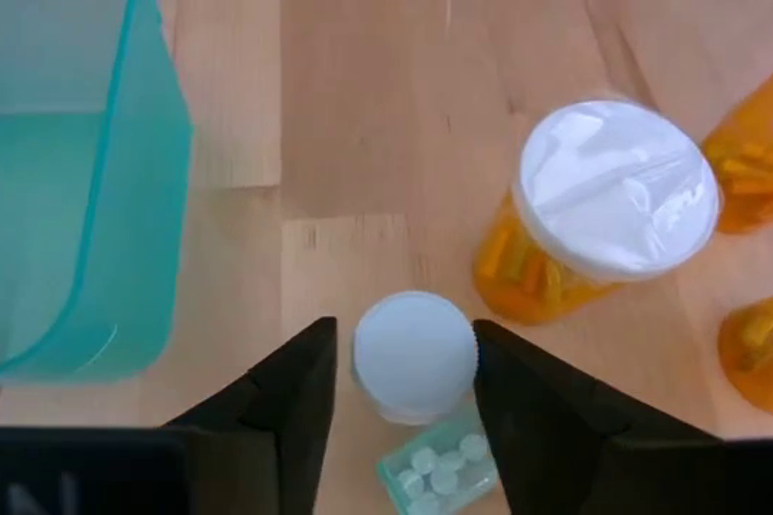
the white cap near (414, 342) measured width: 0.026m
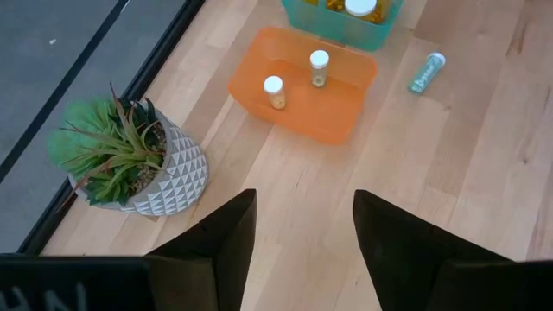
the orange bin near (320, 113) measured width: 0.133m
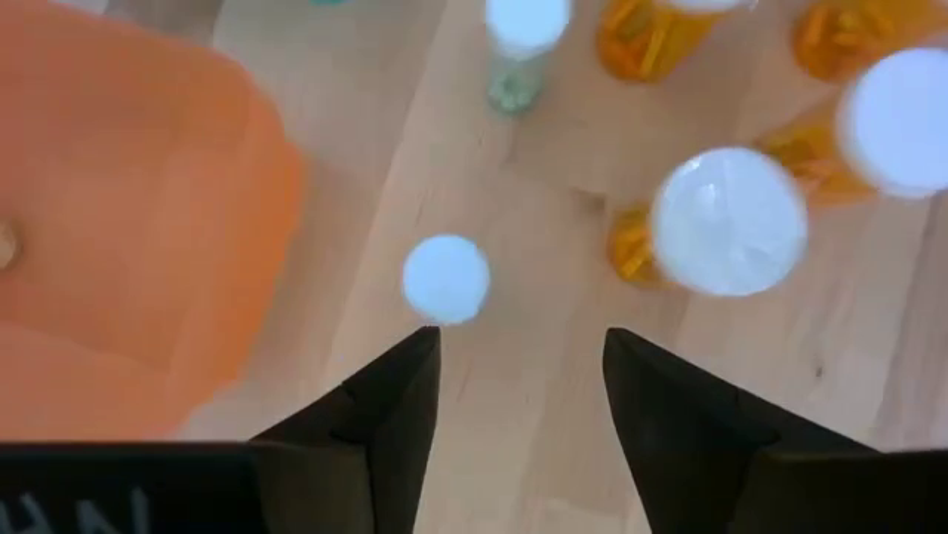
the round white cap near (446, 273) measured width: 0.026m
